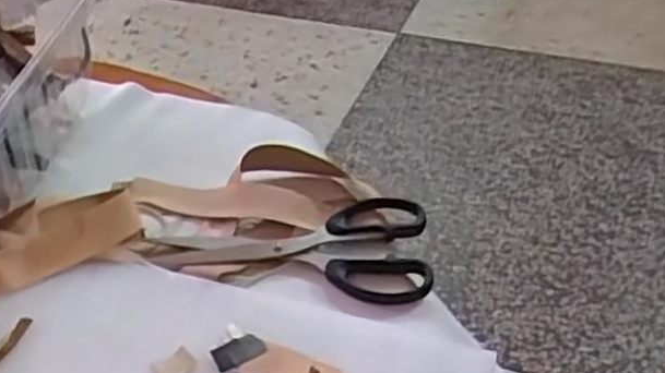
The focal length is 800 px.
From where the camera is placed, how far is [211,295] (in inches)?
20.51

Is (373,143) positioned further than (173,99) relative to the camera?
Yes

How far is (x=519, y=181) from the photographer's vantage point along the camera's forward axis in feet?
5.410

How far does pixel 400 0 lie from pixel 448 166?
2.275ft

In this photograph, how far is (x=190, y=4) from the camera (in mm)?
2155

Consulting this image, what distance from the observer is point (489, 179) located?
1.650m

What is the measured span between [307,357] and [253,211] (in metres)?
0.141

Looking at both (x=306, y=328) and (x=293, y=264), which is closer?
(x=306, y=328)

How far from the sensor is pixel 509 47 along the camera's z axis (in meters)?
2.052

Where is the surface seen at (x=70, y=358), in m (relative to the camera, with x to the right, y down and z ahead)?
(-0.156, 0.103, 0.470)

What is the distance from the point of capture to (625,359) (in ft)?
4.322

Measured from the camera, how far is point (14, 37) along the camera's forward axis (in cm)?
68.4

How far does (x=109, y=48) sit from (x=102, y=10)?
0.355 ft

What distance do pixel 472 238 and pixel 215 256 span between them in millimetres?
1042

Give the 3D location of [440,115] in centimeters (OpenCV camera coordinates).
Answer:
(24.2, -16.0, 181.8)

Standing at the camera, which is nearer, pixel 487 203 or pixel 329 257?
pixel 329 257

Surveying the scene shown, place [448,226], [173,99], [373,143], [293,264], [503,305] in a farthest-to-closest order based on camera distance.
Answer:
[373,143] > [448,226] > [503,305] > [173,99] > [293,264]

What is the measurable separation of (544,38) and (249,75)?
749 mm

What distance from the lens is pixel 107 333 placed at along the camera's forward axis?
484 mm

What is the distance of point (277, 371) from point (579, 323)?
1.016 metres

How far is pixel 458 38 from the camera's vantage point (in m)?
2.062

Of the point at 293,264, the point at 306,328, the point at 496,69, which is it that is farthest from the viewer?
the point at 496,69

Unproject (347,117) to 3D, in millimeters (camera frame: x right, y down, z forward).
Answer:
(34, -158, 1836)
